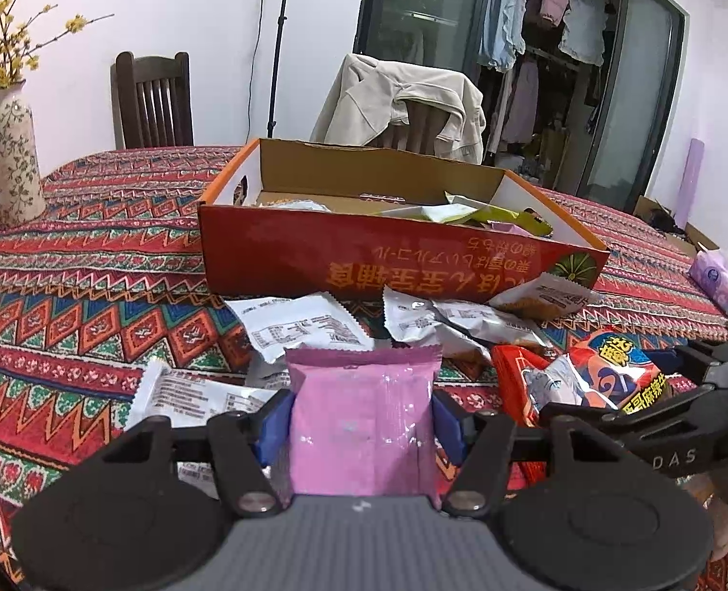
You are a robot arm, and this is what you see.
Query: Estimate the distance from the camera to pixel (530, 35). [inches]
Result: Approx. 87.5 inches.
Query: Estimate depth: pixel (222, 131). [inches]
Result: Approx. 54.1 inches.
Query: Which is further off, pixel (588, 489) or pixel (391, 174)?
Result: Pixel (391, 174).
Query: how far between pixel (588, 489) and pixel (530, 35)
[inches]
Result: Approx. 134.8 inches.
Query: From the camera, how far is pixel (165, 217), in inches?
Result: Approx. 13.7 inches.
Query: Depth to pixel (643, 123), please. [inches]
Result: Approx. 72.2 inches.
Query: Give me the range from the camera to pixel (63, 324). [inches]
Result: Approx. 7.6 inches.
